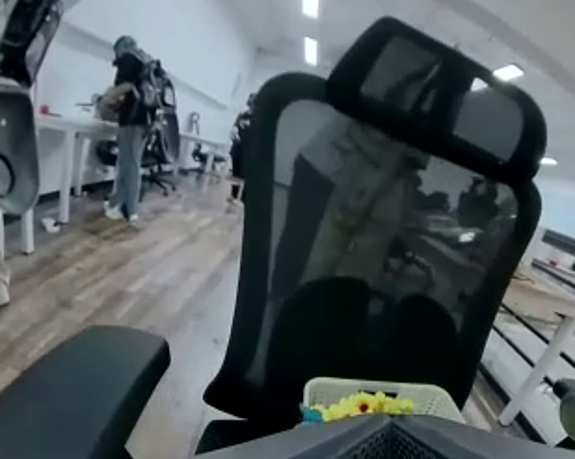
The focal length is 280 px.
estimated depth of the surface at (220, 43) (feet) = 14.0
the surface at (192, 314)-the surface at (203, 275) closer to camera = surface at (192, 314)
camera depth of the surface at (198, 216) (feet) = 10.0
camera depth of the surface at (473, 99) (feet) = 1.2
